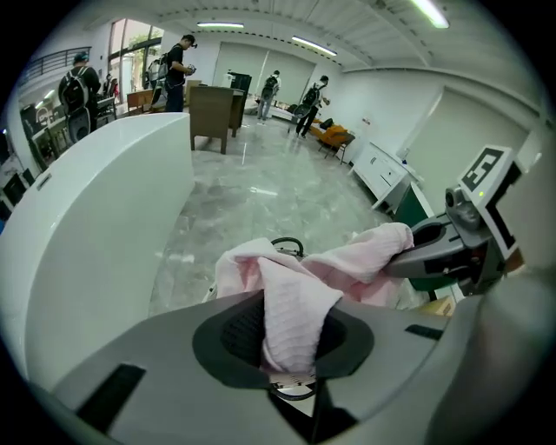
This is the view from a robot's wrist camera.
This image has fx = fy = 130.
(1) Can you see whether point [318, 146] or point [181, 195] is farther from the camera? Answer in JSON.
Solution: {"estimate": "point [318, 146]"}
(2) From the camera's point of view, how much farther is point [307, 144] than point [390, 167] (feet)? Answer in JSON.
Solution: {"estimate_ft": 4.4}
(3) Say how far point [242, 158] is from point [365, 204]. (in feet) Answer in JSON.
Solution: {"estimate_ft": 6.0}
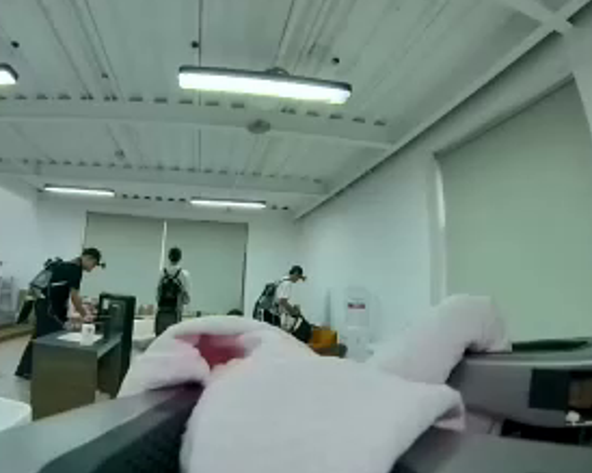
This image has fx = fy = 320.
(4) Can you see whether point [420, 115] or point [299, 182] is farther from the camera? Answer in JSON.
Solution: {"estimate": "point [299, 182]"}
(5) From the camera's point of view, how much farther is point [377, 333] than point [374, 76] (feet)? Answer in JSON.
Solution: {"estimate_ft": 4.0}
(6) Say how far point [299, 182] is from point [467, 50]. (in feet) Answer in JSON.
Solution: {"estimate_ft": 10.0}
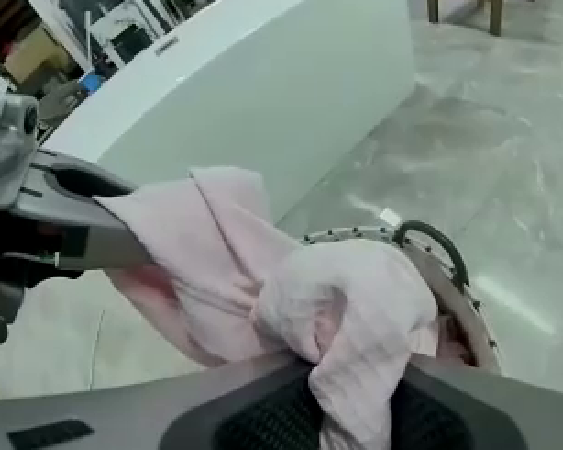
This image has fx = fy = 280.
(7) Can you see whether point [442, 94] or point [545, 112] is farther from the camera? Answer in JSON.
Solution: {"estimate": "point [442, 94]"}
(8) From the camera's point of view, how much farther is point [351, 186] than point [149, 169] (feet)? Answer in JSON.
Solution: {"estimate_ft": 1.0}
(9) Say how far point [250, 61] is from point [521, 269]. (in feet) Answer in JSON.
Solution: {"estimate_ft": 2.9}
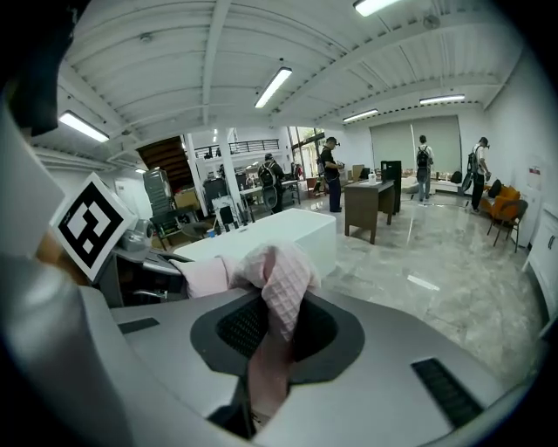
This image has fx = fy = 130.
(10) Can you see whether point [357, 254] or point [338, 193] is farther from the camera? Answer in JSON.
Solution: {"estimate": "point [338, 193]"}
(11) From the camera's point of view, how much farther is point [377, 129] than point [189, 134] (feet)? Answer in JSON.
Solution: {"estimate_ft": 2.3}
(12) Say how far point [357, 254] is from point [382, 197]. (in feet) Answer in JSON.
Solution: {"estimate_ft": 3.8}
